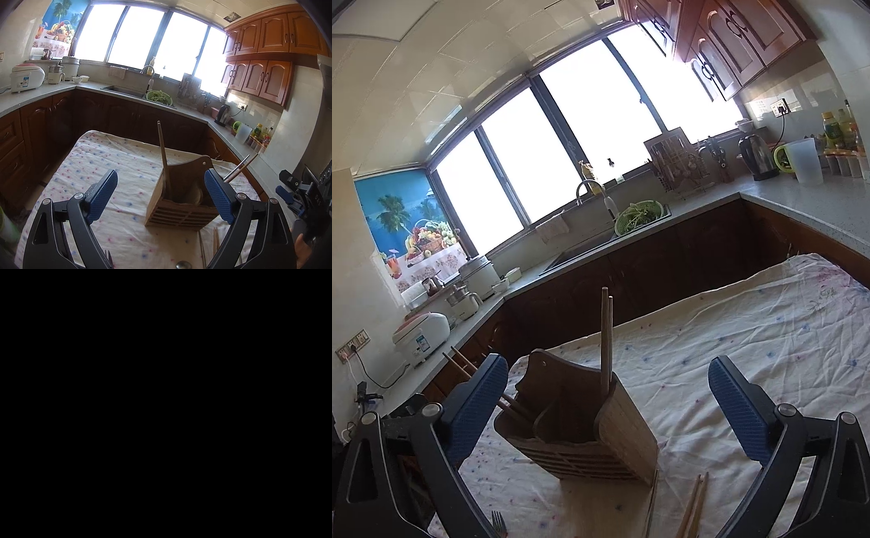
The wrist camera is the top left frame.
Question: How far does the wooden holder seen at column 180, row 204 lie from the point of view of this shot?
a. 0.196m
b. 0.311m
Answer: a

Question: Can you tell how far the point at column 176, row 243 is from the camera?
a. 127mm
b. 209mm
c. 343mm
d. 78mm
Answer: b

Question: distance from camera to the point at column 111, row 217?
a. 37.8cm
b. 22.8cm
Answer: b

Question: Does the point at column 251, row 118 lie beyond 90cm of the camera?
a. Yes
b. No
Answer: a

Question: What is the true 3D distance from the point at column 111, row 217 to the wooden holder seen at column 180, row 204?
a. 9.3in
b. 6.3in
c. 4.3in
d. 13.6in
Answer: b

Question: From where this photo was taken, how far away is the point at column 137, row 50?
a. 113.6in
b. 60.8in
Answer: b

